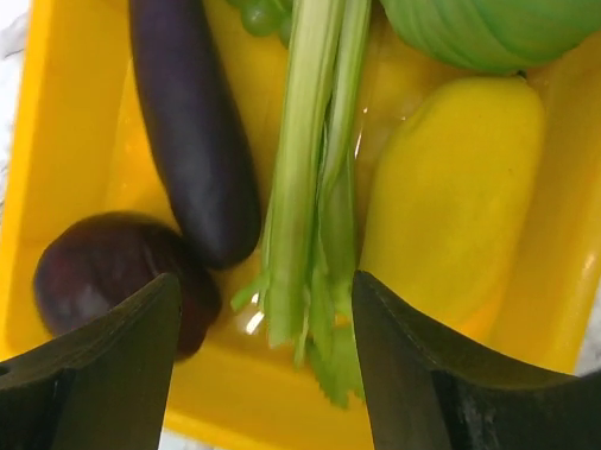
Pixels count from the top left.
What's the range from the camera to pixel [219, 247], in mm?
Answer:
210 millimetres
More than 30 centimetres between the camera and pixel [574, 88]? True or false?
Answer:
false
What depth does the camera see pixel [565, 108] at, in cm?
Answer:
20.1 centimetres
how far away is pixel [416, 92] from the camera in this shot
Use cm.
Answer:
22.6 centimetres
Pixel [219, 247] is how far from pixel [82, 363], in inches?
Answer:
5.2 inches
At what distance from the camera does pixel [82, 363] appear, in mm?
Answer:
78 millimetres
